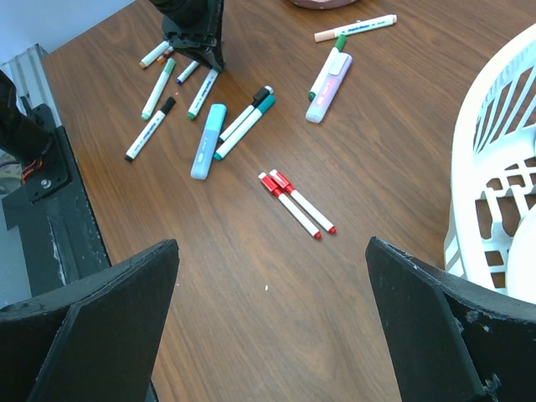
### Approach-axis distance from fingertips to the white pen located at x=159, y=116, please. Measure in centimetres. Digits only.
35.1

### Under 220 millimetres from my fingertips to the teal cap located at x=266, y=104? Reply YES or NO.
NO.

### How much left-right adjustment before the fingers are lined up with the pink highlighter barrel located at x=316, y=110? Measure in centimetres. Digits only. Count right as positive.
5.8

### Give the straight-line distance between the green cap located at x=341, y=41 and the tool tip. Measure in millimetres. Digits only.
441

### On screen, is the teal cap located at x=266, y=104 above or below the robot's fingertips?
Above.

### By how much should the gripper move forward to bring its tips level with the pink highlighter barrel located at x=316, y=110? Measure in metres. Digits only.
0.299

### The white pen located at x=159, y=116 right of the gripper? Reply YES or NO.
NO.

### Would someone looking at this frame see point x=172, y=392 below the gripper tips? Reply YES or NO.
YES.

